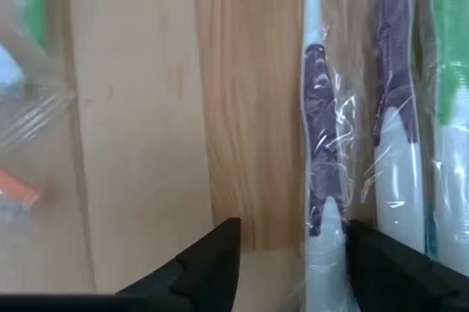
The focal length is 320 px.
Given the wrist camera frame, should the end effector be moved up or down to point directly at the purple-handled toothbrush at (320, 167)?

up

